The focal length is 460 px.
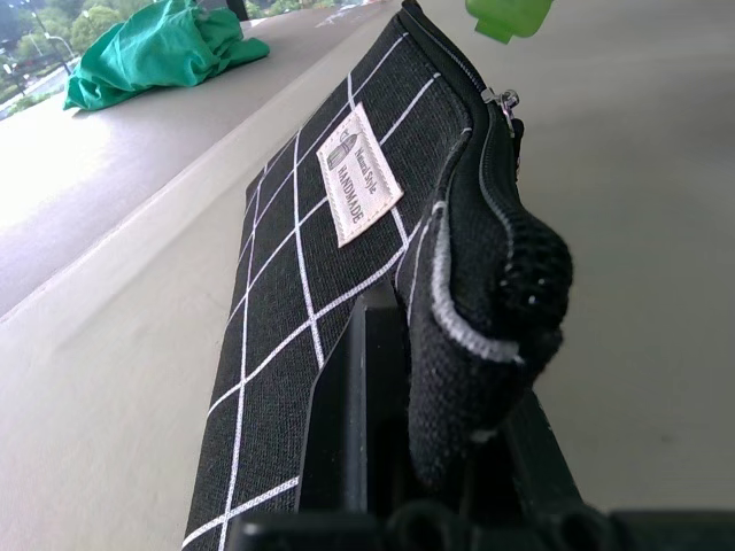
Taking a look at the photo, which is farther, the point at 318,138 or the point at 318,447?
the point at 318,138

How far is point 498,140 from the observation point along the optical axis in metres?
0.091

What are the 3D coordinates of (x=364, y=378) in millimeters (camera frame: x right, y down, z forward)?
(-1, 14, 61)

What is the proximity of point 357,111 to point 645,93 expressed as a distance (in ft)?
0.573

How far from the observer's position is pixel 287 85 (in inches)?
15.18

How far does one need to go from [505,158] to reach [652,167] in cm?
14.2

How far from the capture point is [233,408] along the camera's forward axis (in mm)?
131

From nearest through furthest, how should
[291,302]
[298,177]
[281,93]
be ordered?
[291,302] → [298,177] → [281,93]

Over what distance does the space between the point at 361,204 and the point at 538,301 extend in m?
0.092

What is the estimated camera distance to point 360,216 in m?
0.135

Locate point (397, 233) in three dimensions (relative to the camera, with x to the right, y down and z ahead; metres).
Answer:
(0.008, -0.011, 0.119)

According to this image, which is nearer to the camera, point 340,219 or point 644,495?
point 644,495

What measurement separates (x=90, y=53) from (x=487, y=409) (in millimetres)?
575

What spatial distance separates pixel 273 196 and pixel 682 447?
16.7cm

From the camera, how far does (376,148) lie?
0.143m

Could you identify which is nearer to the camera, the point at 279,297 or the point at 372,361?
the point at 372,361

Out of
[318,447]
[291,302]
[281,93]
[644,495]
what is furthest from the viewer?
[281,93]

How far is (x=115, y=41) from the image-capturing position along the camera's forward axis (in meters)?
0.466

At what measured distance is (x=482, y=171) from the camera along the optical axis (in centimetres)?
7.6

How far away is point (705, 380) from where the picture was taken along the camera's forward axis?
0.114m

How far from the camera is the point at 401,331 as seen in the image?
0.070 metres

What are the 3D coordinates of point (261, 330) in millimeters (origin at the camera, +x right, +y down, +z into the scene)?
(-34, 17, 143)

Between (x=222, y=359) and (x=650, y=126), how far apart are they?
0.711ft
